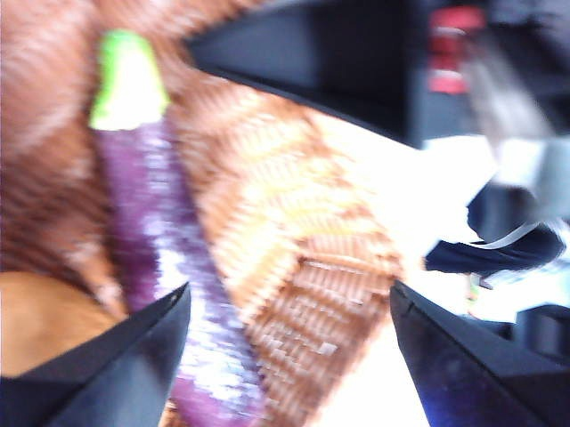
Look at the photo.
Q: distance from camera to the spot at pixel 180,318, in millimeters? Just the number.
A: 105
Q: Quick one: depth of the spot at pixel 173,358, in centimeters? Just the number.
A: 10.3
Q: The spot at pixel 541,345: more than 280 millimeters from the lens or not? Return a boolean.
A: True
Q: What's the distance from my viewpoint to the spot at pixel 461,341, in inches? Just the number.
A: 3.2
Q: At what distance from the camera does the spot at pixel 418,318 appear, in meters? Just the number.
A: 0.097
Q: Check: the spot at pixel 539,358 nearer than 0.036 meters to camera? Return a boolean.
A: False
